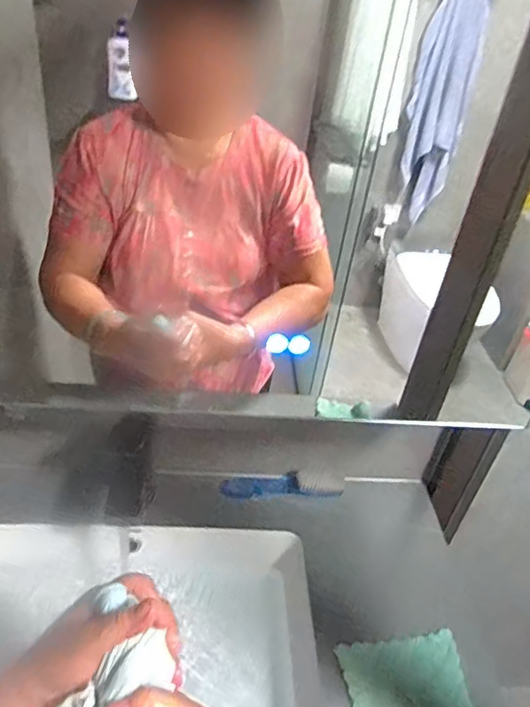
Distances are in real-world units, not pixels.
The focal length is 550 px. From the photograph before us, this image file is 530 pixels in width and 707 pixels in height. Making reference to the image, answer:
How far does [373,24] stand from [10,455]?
212.1cm

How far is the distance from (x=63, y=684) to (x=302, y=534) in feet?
1.501

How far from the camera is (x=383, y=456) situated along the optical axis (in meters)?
0.882

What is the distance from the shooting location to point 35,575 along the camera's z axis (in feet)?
2.367

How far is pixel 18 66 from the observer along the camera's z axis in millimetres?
1064

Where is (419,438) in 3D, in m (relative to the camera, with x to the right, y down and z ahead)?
(0.249, 0.136, 0.886)

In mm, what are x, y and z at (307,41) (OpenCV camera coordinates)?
(192, -1422, 2506)

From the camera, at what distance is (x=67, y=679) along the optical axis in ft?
1.362

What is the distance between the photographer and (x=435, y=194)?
8.614 feet

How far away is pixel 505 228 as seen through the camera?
0.858 m

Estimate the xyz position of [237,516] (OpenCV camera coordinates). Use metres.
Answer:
(-0.042, 0.252, 0.848)

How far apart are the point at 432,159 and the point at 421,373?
1.842 m

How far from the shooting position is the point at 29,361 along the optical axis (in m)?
1.170

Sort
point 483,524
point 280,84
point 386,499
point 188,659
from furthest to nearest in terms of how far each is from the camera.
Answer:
point 280,84, point 483,524, point 386,499, point 188,659

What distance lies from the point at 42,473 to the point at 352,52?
2.143 metres

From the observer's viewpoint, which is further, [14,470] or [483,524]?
[483,524]

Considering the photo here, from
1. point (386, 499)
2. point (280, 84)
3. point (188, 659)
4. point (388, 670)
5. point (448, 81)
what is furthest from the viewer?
point (280, 84)

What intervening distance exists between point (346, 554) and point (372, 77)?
2049 millimetres

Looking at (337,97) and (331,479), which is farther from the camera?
(337,97)

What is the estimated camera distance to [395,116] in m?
2.527

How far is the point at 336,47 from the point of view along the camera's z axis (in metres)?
2.363

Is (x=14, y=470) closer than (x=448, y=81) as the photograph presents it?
Yes

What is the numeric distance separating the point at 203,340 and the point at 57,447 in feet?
0.877
